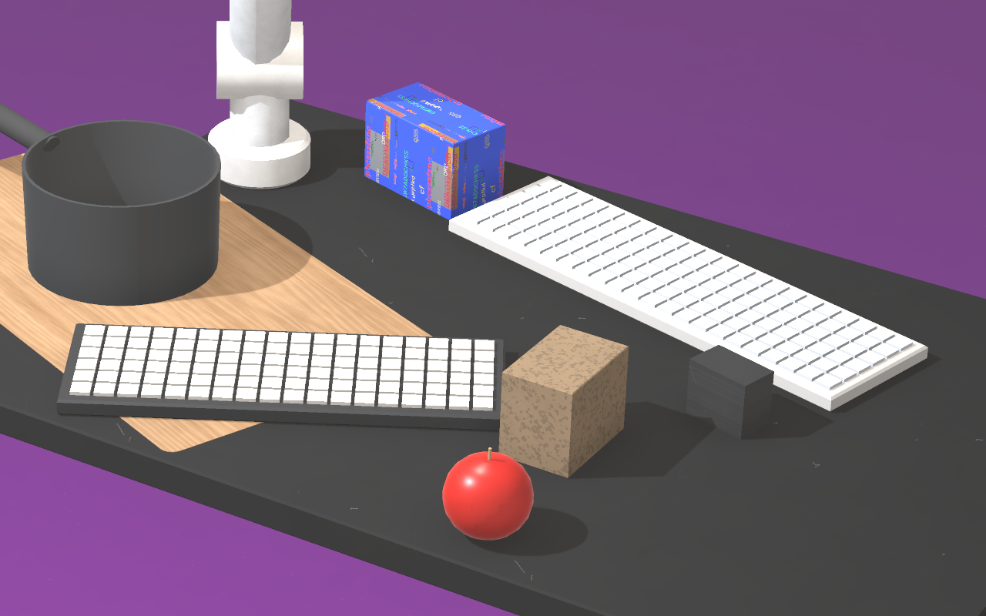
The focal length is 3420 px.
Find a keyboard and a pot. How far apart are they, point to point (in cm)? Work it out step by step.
Keyboard: pixel (283, 376), depth: about 277.9 cm
Pot: pixel (115, 236), depth: about 286.9 cm
Gap across the image: about 18.7 cm
Depth gap = 286.9 - 277.9 = 9.0 cm
Straight-line distance = sqrt(gap across the image^2 + depth gap^2) = sqrt(18.7^2 + 9.0^2) = 20.8 cm
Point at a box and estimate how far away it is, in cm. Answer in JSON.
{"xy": [563, 400], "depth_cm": 265.4}
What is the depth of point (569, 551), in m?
2.59
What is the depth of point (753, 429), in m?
2.75
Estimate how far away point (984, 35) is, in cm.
548.4
